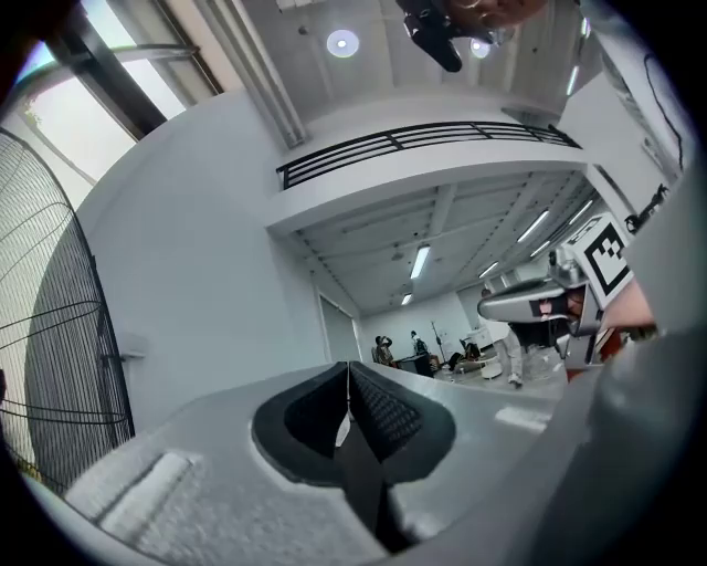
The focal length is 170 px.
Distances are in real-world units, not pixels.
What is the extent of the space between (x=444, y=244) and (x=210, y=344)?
377.4 centimetres

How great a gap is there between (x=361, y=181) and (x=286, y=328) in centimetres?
148.6

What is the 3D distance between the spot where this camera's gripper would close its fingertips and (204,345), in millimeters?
864

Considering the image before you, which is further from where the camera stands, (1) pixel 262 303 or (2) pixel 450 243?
(2) pixel 450 243

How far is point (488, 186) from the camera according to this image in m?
1.853

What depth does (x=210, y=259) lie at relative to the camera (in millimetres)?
762

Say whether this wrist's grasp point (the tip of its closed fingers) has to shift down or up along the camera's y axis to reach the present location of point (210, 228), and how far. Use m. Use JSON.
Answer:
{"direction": "up", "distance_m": 0.367}

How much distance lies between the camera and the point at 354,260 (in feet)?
9.534

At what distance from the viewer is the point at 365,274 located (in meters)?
3.522

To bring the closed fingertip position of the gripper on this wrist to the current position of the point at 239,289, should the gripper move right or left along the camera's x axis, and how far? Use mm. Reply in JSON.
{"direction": "left", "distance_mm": 711}

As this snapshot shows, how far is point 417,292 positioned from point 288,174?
4.662m

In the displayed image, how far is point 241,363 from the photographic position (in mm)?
766

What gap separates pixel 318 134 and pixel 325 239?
2306 millimetres

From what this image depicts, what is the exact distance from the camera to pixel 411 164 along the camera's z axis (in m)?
1.369

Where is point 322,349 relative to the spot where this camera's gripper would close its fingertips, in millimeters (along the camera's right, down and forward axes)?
(-362, 806, 1860)

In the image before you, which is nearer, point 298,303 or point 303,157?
point 298,303

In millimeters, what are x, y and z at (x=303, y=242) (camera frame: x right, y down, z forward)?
(-627, -509, 2140)

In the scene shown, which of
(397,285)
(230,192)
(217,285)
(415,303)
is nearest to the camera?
(217,285)

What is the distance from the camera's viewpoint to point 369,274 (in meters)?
3.562

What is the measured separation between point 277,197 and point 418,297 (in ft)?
16.102

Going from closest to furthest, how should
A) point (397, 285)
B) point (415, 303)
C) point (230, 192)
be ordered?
1. point (230, 192)
2. point (397, 285)
3. point (415, 303)

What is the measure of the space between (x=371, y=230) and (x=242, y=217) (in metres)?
1.647

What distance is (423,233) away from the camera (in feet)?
8.592

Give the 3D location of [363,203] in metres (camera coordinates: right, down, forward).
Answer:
(0.130, -0.741, 1.515)

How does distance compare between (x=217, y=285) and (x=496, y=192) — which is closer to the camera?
(x=217, y=285)

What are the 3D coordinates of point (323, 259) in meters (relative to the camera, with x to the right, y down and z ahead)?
(-0.443, -0.352, 2.663)

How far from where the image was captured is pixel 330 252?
2.559m
